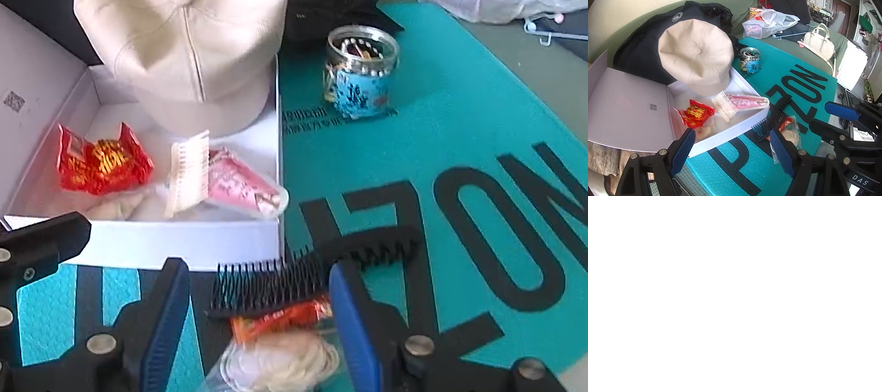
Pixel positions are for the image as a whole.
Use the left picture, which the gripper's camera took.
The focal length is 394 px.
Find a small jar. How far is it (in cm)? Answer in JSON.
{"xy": [359, 75], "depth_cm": 38.1}
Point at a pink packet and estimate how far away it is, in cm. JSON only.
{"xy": [242, 183], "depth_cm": 30.1}
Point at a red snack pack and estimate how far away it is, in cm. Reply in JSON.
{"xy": [104, 163], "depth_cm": 34.0}
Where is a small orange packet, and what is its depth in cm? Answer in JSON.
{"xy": [278, 318], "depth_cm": 24.5}
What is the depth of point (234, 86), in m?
0.356
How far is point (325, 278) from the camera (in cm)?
26.8
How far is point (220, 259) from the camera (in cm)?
29.1
